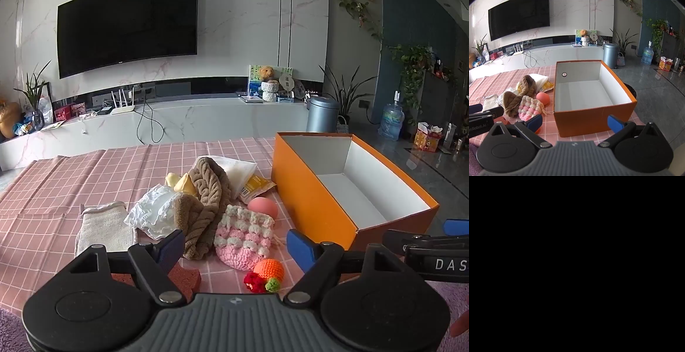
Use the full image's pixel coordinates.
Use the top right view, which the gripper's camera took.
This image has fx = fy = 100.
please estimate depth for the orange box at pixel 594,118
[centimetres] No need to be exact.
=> 23 centimetres
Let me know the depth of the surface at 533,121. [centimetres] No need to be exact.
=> 10 centimetres
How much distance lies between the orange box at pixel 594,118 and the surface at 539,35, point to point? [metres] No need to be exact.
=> 1.77 metres
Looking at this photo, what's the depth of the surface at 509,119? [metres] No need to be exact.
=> 0.31 metres
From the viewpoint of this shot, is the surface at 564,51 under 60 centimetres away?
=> no
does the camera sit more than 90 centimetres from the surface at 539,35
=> yes
